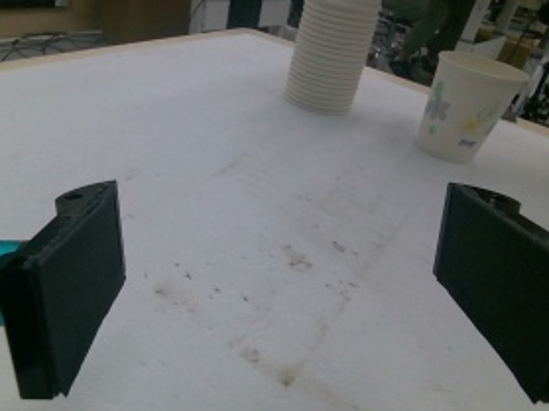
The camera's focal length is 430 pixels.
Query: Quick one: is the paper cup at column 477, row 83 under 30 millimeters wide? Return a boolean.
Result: False
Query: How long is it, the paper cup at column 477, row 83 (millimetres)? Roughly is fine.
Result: 95
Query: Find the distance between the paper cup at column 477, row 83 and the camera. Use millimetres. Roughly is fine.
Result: 336
